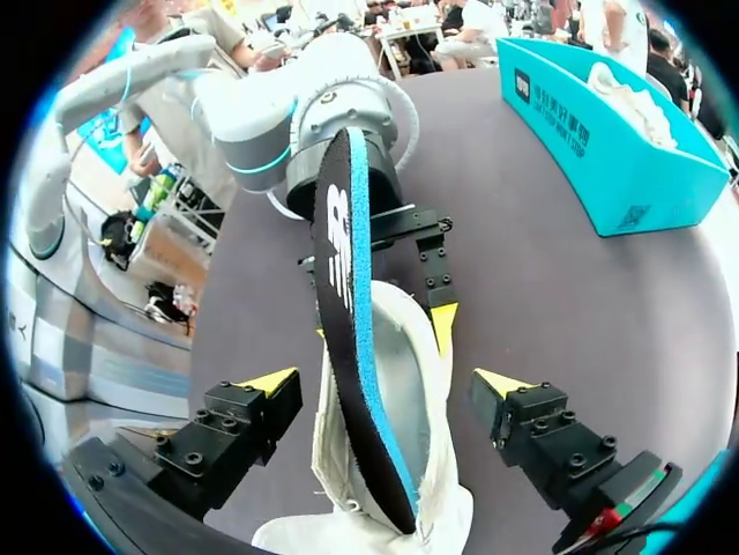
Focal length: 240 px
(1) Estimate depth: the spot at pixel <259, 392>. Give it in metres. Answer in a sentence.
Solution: The z-distance from the camera to the spot at pixel <259, 392> is 0.072 metres.
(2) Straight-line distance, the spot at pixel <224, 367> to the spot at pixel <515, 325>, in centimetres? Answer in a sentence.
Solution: The spot at pixel <224, 367> and the spot at pixel <515, 325> sit about 38.2 centimetres from each other.
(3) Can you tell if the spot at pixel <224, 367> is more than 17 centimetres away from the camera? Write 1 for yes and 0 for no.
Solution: 1
